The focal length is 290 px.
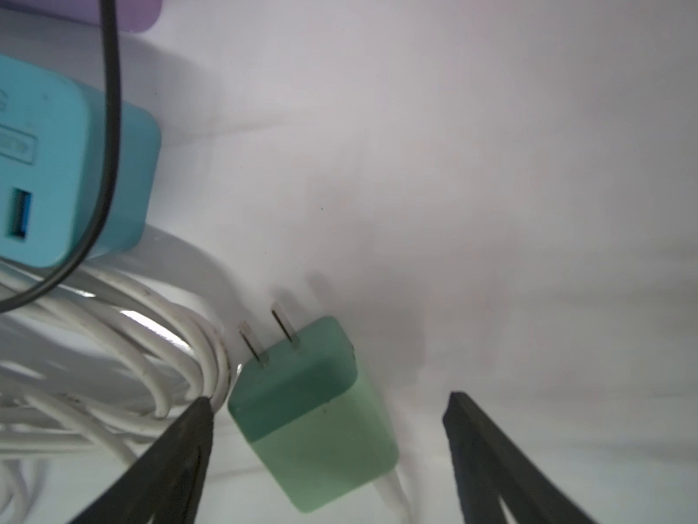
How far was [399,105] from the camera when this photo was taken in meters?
0.098

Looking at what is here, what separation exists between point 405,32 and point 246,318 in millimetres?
106

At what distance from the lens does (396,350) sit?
117 mm

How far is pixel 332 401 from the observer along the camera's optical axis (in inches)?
3.26

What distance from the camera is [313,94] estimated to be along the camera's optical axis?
0.309 ft

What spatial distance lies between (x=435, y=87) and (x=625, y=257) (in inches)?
3.54

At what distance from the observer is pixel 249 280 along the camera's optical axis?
10.5 cm

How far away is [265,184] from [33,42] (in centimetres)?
8.6

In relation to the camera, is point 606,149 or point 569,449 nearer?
point 606,149

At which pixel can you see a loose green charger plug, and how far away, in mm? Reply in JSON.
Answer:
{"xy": [312, 418], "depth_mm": 83}

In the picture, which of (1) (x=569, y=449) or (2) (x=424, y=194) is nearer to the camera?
(2) (x=424, y=194)

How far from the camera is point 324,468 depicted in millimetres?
87

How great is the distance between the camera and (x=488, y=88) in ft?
0.326

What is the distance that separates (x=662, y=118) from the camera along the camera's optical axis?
10.6cm

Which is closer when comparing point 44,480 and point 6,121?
point 6,121

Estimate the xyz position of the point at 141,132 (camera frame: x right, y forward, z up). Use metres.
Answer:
(-0.062, 0.081, 0.036)

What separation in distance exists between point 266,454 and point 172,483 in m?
0.025

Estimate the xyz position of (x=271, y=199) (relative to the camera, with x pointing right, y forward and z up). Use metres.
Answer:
(-0.028, 0.100, 0.020)
